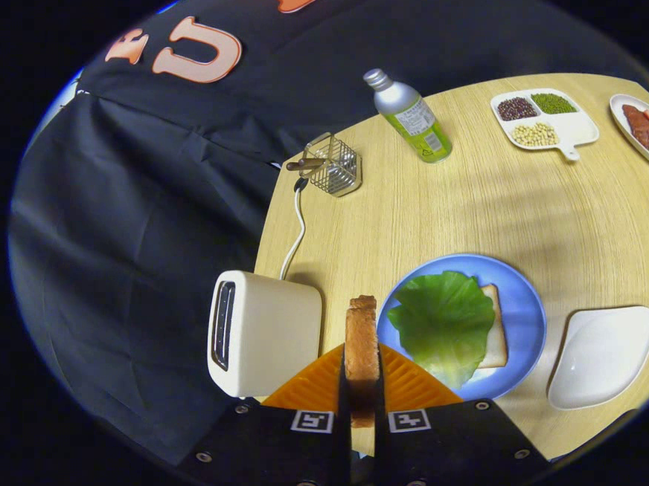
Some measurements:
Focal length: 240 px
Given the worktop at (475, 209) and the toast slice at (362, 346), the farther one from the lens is the worktop.
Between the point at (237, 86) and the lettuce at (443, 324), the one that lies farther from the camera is the point at (237, 86).
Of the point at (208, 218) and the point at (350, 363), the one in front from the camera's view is the point at (350, 363).
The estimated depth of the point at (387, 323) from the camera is 295 mm.
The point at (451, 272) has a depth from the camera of 257 mm.
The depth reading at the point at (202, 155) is 856 mm.
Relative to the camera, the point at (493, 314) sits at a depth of 204 mm.
